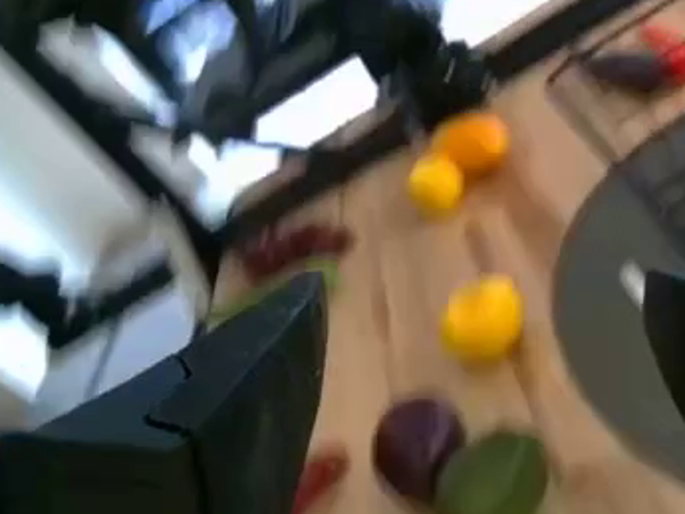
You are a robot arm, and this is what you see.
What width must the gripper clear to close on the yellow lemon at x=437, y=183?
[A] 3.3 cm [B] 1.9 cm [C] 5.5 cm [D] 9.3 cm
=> [C] 5.5 cm
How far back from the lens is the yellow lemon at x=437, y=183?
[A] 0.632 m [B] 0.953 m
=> [A] 0.632 m
